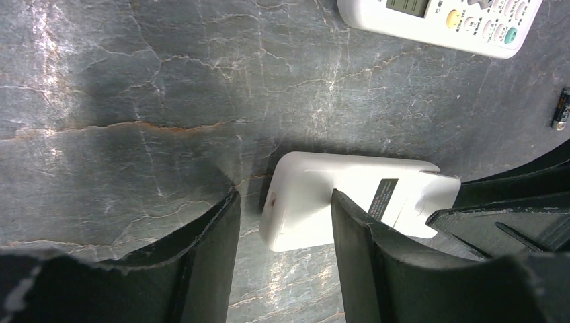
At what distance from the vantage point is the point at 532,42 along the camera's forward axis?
0.21m

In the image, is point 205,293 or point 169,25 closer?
point 205,293

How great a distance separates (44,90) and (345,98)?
128 millimetres

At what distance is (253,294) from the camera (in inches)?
7.51

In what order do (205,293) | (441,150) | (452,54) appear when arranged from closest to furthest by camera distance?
(205,293), (452,54), (441,150)

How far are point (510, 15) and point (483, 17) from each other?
23 millimetres

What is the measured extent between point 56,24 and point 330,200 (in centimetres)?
13.3

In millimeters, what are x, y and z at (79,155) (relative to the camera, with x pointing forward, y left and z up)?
(109, 80, 3)

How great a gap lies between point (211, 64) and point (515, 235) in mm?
199

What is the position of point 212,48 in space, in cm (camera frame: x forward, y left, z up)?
(11.5, 3.1, 4.5)

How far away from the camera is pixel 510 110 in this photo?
241mm

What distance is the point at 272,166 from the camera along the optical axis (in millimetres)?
153

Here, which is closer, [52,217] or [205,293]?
[205,293]

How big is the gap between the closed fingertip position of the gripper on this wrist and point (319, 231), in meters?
0.03

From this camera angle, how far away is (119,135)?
0.11 metres

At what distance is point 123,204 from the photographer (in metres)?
0.12

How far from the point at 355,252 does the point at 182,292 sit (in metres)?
0.05

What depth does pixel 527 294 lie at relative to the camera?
3.2 centimetres

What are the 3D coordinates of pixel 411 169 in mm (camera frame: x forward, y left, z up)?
(182, -77, -5)

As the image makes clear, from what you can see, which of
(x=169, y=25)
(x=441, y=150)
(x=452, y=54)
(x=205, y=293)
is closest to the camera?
(x=205, y=293)

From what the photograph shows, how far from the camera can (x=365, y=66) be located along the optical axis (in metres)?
0.15

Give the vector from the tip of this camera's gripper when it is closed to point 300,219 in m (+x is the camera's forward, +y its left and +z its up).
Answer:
(0.001, -0.008, -0.010)

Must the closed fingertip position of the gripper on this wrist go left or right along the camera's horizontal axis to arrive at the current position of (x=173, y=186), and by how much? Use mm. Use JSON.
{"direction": "left", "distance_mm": 51}

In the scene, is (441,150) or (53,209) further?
(441,150)

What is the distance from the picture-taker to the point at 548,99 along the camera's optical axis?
263 mm

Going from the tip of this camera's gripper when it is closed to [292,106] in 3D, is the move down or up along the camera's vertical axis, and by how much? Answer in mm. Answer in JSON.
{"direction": "up", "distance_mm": 47}

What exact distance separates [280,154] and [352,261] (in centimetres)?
7.1
